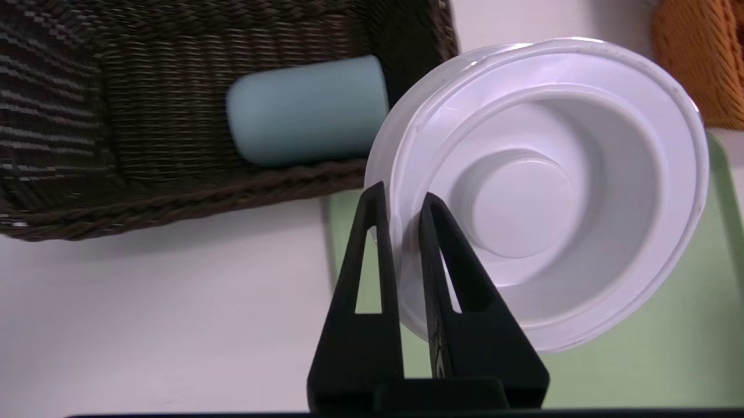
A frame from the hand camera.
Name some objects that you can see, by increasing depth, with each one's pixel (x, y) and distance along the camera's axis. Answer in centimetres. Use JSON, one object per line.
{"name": "light blue cup", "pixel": [329, 110], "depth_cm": 25.1}
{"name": "dark brown wicker basket", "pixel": [113, 119], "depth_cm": 30.8}
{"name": "orange wicker basket", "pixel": [698, 42], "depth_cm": 31.0}
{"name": "green tray", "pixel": [685, 346], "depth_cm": 34.2}

